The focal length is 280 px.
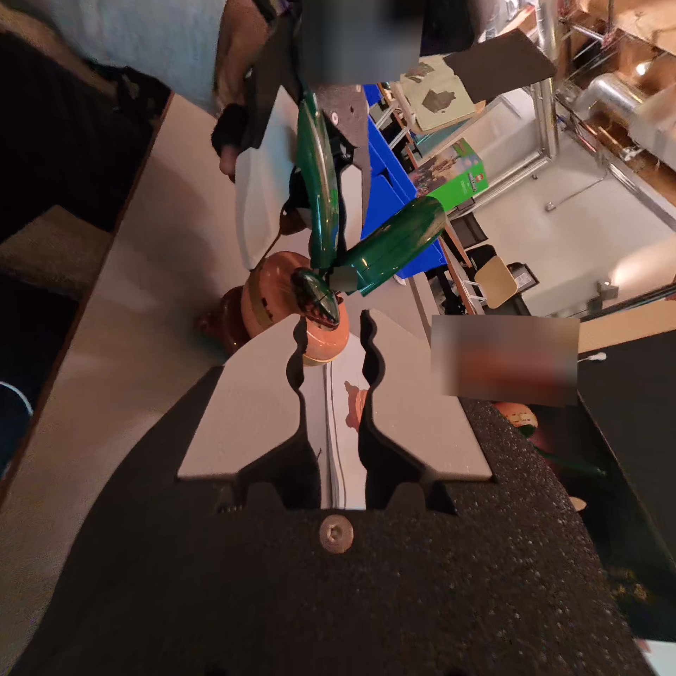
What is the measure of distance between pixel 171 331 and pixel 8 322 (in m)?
0.163

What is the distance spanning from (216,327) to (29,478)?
0.106 m

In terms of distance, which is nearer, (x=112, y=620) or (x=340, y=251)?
(x=112, y=620)

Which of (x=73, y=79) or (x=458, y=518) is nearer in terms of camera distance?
(x=458, y=518)

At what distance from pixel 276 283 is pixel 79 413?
0.370ft

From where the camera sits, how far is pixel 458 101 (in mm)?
921

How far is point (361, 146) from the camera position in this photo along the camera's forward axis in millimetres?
199

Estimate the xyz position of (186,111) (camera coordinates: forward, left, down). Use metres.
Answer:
(0.285, 0.153, -0.228)

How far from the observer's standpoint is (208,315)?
0.625 feet

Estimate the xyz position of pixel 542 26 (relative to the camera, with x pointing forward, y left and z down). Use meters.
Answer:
(3.592, -2.584, -3.949)

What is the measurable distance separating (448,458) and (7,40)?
41.4 cm

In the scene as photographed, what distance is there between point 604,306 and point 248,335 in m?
6.412

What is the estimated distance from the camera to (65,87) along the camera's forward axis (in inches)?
9.29

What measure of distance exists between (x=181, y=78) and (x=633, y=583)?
52.8 cm

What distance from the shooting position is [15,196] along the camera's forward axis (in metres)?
0.256

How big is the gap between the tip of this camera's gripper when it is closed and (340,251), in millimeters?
75

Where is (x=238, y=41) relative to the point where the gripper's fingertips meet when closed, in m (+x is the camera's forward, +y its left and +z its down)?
(0.033, 0.060, -0.174)

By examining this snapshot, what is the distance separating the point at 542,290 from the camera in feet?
14.562

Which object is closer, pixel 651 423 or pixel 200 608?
pixel 200 608

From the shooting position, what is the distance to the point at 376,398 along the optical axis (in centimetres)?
8.1

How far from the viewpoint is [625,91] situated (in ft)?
9.978

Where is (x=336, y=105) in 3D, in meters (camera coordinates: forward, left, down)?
(0.172, 0.001, -0.142)

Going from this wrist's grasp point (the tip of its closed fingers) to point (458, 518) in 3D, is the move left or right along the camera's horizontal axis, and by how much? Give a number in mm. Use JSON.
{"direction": "right", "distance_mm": 24}

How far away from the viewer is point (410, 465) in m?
0.065

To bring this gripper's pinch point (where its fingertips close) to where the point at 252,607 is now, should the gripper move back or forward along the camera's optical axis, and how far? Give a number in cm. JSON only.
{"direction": "back", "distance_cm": 10.2}

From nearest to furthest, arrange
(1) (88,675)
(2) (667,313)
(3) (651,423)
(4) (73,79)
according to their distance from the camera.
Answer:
(1) (88,675)
(4) (73,79)
(3) (651,423)
(2) (667,313)

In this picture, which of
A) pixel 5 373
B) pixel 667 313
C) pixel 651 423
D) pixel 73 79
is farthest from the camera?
pixel 667 313
